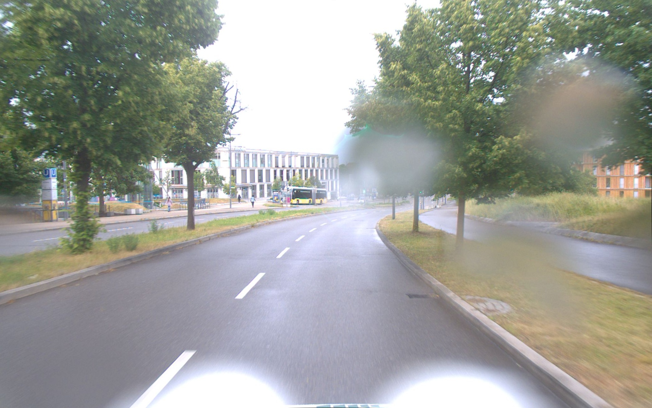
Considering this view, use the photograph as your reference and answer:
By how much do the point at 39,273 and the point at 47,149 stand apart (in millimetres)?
3824

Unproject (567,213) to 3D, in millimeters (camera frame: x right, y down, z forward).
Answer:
(10843, 552, 25170)

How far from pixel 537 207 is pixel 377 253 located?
13796 millimetres

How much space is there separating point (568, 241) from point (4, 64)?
15618 millimetres

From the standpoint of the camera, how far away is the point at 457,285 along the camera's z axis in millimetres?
9455

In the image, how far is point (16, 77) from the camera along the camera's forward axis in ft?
38.5

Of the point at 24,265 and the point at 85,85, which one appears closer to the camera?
the point at 24,265

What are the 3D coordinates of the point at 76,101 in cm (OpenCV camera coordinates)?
(-587, -218, 1262)

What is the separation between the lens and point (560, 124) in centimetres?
1163

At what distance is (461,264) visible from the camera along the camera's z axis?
39.9ft

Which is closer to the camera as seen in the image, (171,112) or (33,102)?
(33,102)

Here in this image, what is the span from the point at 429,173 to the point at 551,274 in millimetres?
3747

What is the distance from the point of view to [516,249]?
14685mm

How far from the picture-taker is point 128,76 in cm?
1306

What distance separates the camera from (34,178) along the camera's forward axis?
39.0 m

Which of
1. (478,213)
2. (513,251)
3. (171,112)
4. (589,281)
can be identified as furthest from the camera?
(478,213)

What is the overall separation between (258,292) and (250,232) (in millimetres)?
16365

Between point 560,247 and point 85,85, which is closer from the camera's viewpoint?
point 85,85

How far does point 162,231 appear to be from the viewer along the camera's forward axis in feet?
70.6

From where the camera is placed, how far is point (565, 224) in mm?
20445

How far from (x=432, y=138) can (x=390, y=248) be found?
7.06 metres

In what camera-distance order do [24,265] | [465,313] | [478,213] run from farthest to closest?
1. [478,213]
2. [24,265]
3. [465,313]

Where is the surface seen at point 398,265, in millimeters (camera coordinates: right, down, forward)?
(1623, 1488, 13263)
